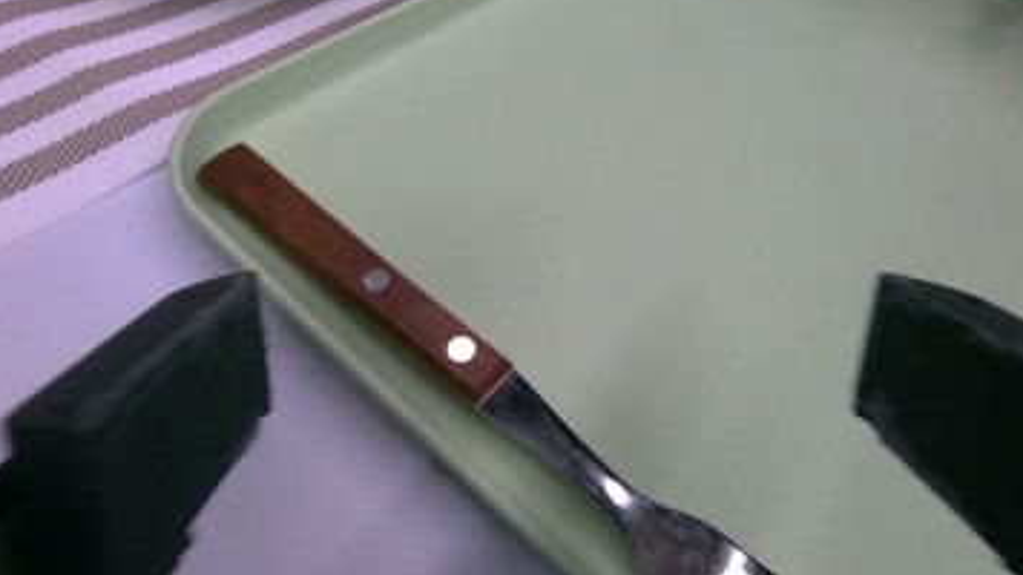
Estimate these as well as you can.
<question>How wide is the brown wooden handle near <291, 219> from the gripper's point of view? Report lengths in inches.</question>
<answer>0.5 in</answer>
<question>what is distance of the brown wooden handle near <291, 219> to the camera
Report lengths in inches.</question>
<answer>6.4 in</answer>
